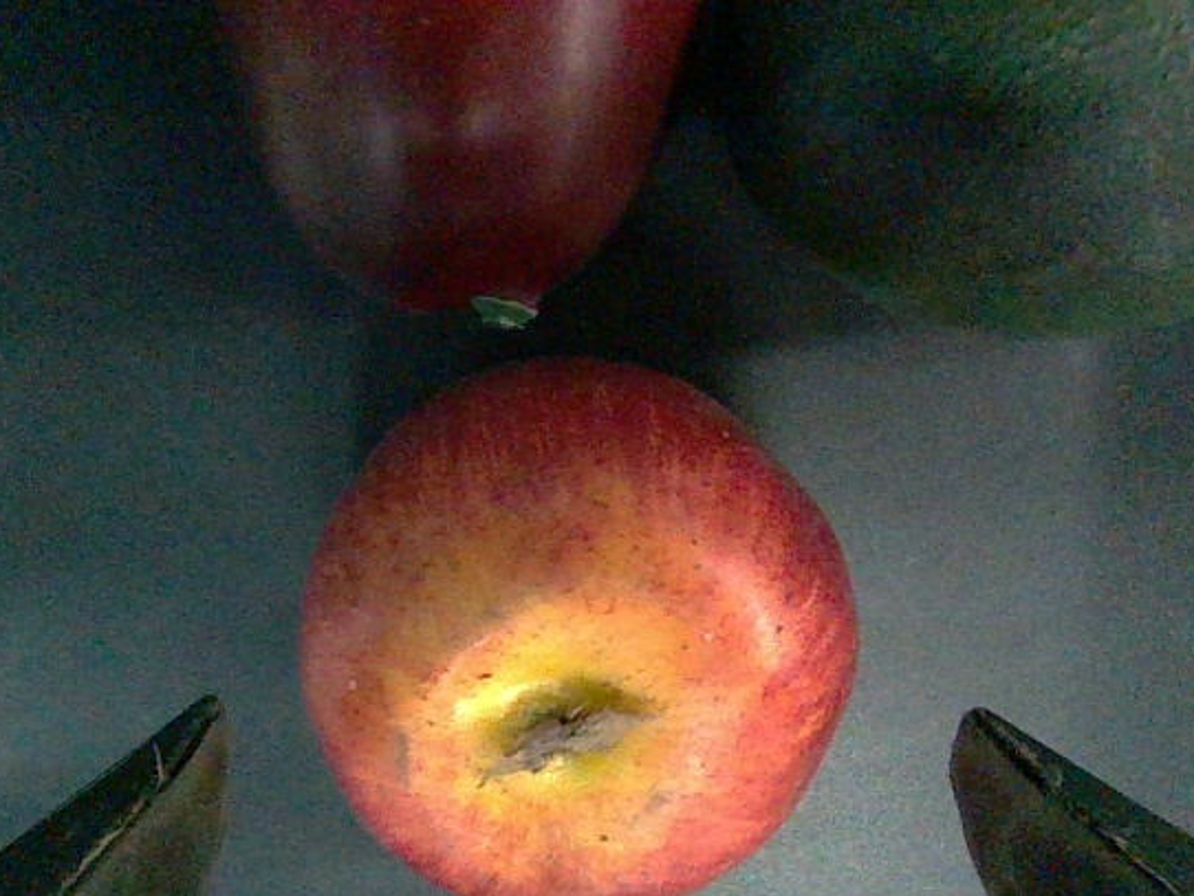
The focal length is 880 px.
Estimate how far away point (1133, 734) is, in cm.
17.6
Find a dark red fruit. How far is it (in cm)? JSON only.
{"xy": [454, 141], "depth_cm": 9.9}
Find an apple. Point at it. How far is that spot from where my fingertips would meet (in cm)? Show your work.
Where the fingertips would meet: pixel (587, 735), depth ≈ 10.0 cm
Apple: pixel (580, 639), depth ≈ 10.1 cm
Forward = object depth - fingertip depth = 10.1 - 10.0 = 0.1 cm
Right of the fingertips ≈ -0.1 cm
Down from the fingertips ≈ -1.1 cm
Total distance = sqrt(forward^2 + right^2 + down^2) = sqrt(0.1^2 + (-0.1)^2 + (-1.1)^2) = 1.1 cm
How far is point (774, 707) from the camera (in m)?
0.104
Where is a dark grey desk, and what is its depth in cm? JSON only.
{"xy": [12, 439], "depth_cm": 16.1}
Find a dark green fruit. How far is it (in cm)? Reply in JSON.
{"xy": [981, 155], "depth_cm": 9.4}
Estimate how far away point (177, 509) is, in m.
0.165
